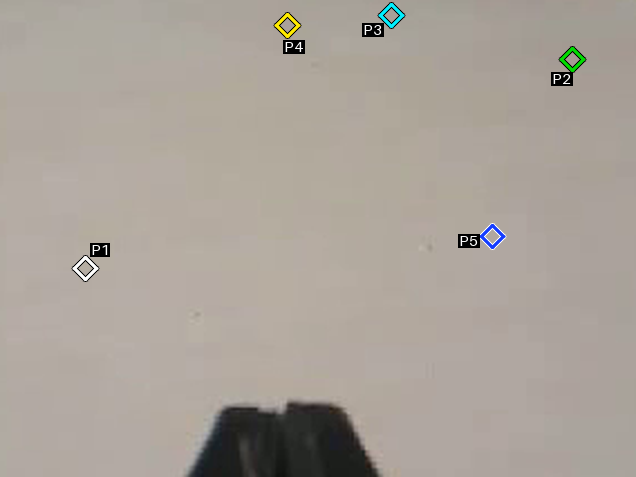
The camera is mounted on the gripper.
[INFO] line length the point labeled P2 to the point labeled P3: 10.2 centimetres
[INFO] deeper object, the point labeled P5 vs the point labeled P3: The point labeled P3
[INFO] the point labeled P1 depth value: 41.7 centimetres
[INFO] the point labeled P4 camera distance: 58.9 centimetres
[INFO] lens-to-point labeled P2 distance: 57.5 centimetres
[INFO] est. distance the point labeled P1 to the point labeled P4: 22.5 centimetres
